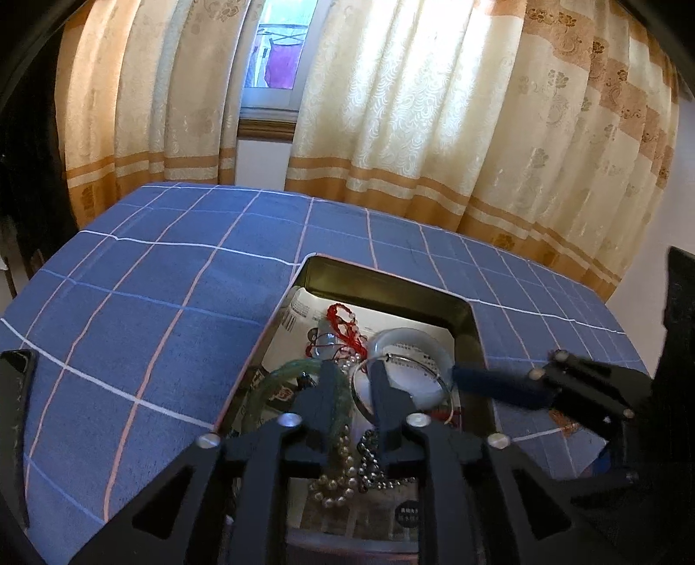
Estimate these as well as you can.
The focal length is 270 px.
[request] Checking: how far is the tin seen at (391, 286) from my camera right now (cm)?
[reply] 22.7 cm.
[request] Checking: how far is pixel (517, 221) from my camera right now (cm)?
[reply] 76.1 cm.
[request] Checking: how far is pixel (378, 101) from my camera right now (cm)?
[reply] 51.6 cm.
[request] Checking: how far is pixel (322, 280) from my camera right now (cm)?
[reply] 23.4 cm.
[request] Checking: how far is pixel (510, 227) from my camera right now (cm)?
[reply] 77.9 cm.
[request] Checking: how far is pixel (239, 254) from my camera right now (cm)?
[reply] 26.3 cm.
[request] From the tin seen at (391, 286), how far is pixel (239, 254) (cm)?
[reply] 16.0 cm.
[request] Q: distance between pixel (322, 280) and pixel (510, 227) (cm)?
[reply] 82.8 cm.
